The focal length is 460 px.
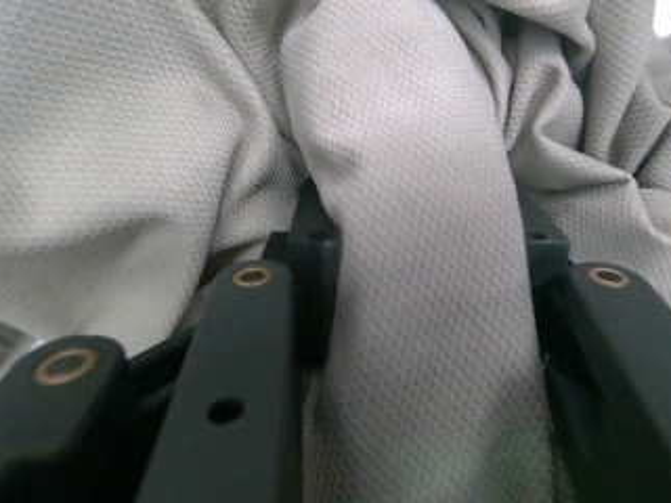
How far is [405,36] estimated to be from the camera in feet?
0.292

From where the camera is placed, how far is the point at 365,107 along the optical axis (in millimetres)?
88

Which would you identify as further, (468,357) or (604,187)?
(604,187)

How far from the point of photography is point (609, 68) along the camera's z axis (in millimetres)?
97

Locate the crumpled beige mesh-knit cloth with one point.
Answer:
(424, 260)

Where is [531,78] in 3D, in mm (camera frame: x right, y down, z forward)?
(45, -40, 100)

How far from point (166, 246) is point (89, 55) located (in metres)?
0.039

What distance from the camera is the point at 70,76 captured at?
90 mm

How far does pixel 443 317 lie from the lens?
79mm

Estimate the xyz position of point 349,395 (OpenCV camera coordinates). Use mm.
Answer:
(3, 26, 81)

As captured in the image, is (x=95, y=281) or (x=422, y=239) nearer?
(x=422, y=239)

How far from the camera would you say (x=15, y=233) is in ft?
0.303

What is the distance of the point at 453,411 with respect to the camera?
76 millimetres

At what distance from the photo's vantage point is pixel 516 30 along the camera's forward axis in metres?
0.101

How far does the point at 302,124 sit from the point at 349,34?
2.0cm

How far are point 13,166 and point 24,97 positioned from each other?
0.013 meters

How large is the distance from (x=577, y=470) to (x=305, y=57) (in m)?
0.088
